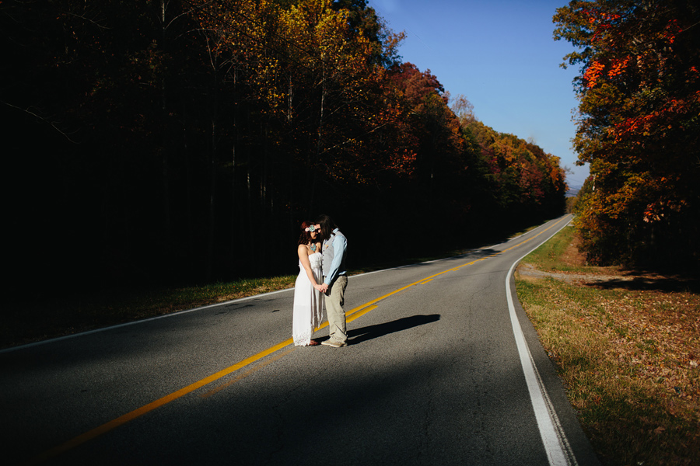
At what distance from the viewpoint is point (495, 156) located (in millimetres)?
60438

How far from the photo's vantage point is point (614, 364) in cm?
537

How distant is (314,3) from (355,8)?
14.2 meters

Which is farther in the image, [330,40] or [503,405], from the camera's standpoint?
[330,40]

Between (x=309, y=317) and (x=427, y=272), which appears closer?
(x=309, y=317)

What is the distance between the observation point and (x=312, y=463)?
2.81m

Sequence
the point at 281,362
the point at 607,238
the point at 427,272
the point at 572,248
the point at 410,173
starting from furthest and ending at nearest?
the point at 572,248, the point at 410,173, the point at 607,238, the point at 427,272, the point at 281,362

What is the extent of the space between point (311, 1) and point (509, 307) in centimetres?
1597

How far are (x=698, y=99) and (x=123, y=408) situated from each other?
1085cm

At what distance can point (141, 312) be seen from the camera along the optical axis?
7.60 m

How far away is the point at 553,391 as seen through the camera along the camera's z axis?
4305 millimetres

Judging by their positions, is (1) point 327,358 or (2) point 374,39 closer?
(1) point 327,358

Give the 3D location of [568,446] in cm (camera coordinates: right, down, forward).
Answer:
(184, 181, 320)

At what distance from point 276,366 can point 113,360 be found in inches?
81.2

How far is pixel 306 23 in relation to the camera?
16641mm

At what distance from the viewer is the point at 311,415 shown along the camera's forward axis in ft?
11.6

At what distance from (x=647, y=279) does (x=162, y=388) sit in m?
19.7

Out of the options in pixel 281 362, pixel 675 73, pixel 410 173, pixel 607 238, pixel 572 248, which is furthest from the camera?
pixel 572 248

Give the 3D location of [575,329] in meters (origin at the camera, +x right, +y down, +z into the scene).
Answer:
(4.36, 1.88, 7.32)

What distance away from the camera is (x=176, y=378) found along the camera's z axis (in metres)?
4.29

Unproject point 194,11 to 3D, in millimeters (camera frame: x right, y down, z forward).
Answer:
(-5643, -8075, 13742)

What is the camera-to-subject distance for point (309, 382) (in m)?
4.31

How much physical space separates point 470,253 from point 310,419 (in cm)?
2969
